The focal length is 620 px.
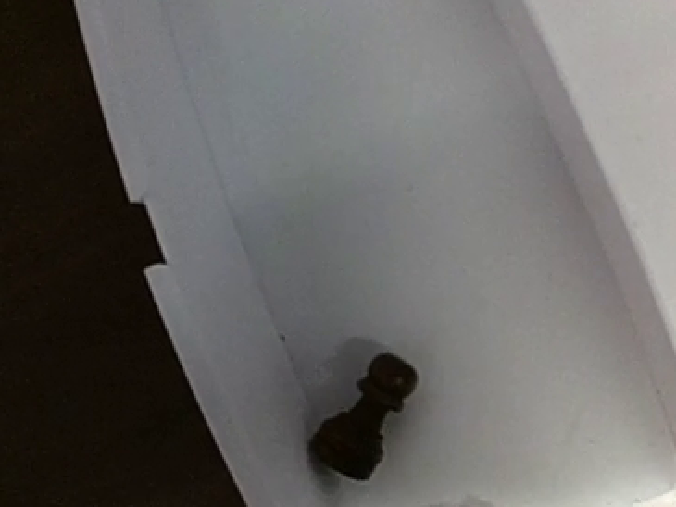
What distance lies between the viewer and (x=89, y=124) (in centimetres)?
16.4

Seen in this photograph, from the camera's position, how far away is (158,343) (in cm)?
15.9

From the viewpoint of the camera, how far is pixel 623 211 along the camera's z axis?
0.405 feet

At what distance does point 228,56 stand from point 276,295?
6.0cm

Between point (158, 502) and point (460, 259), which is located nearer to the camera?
point (460, 259)

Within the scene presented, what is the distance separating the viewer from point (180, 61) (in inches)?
5.97

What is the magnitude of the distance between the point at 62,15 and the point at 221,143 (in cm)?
7.3

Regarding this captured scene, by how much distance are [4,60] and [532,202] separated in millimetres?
162

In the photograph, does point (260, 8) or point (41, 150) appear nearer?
point (260, 8)

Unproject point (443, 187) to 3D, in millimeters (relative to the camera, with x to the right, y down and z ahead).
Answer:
(24, -15, 138)

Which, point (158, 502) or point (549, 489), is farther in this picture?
point (158, 502)

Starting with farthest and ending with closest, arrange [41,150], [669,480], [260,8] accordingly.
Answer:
[41,150] → [260,8] → [669,480]

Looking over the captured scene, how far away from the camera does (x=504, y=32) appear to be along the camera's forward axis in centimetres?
13.3

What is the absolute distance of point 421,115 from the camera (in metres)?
0.139

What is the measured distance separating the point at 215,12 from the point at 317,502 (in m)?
0.121

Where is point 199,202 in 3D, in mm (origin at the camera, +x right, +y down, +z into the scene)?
(-31, -11, 135)

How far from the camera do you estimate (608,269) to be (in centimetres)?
12.9

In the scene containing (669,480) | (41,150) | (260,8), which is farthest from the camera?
(41,150)

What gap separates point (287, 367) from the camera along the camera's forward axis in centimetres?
14.4

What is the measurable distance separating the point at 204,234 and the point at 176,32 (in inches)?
2.29

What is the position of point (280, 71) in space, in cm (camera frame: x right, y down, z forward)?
(-1.5, -4.4, 14.7)

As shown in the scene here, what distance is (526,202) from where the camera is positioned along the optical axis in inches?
5.25

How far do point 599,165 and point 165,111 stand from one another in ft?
0.316
